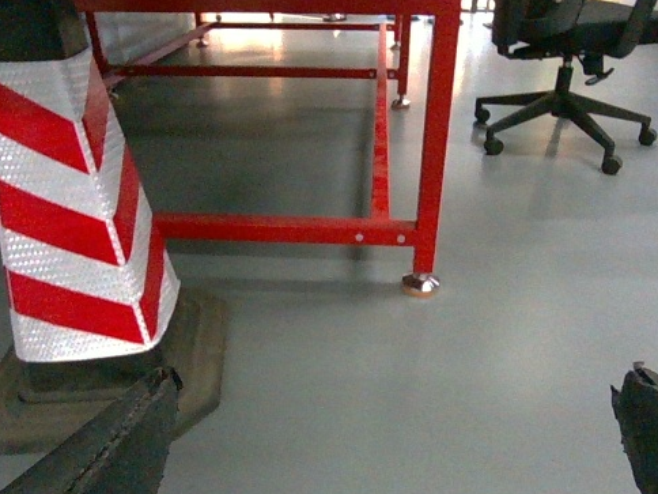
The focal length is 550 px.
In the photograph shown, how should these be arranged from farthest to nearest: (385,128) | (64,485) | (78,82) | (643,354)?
(385,128), (643,354), (78,82), (64,485)

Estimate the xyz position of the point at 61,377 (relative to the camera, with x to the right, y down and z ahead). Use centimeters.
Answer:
(-40.2, 19.7, 82.6)

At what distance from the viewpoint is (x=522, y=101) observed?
201.4 centimetres

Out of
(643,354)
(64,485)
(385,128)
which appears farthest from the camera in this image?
(385,128)

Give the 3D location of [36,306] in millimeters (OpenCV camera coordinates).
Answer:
(-413, 85, 776)

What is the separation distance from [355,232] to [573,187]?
860 mm

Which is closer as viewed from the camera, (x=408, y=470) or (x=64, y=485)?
(x=64, y=485)

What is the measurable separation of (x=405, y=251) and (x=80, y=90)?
78.6 cm

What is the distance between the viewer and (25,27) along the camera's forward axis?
2.130ft

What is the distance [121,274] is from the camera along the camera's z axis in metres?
0.776

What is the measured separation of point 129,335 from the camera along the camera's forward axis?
81.0 cm

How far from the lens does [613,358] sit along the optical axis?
0.950 meters

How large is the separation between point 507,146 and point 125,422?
1.975 metres

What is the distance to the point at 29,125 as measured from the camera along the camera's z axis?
0.686m

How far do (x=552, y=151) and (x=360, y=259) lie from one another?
3.218 ft

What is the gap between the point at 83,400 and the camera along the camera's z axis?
832 mm

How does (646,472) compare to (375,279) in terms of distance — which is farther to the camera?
(375,279)

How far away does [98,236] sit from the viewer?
0.750 m

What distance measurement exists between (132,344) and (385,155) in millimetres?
832

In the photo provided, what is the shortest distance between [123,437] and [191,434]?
2.620 feet

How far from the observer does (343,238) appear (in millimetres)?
1079

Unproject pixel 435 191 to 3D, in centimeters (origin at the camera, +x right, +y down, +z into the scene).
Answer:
(19.8, -10.3, 101.7)
